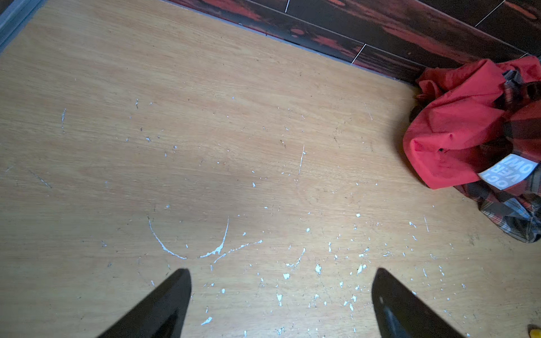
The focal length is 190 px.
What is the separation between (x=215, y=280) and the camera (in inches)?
9.11

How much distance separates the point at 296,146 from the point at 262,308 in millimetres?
239

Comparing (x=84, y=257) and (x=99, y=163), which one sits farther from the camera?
(x=99, y=163)

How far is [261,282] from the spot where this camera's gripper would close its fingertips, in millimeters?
176

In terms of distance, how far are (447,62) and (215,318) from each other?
0.763 meters

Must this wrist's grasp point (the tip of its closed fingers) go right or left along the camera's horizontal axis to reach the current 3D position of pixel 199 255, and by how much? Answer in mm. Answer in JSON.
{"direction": "left", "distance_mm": 94}

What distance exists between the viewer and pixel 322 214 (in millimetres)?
312

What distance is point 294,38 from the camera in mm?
469

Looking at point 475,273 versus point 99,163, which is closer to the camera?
point 99,163

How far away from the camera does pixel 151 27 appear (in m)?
0.354

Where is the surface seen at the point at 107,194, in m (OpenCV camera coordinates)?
(-0.205, 0.028, 0.231)

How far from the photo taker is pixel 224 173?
0.287 metres

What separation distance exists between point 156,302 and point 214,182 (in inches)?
8.37

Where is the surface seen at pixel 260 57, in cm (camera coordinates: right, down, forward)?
(-3.2, -23.2, 41.6)

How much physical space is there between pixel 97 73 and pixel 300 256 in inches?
15.63

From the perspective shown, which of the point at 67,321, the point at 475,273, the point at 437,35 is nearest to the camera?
the point at 67,321

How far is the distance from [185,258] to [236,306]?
3.25 inches

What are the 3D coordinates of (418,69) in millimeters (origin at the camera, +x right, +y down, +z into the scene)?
(410, -269, 543)

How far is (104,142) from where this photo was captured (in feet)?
0.826

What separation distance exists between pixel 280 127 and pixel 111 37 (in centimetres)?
31.9

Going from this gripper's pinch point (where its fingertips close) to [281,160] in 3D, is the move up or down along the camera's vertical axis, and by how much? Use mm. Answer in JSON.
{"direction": "up", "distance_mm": 66}

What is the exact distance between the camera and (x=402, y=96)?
535mm

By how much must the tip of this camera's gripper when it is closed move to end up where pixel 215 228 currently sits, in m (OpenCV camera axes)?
(-0.079, 0.023, 0.160)

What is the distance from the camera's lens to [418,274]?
0.325 metres

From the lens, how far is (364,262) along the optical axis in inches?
11.92

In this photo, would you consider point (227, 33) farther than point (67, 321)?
Yes

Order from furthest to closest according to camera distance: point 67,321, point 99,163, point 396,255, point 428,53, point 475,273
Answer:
point 428,53
point 475,273
point 396,255
point 99,163
point 67,321
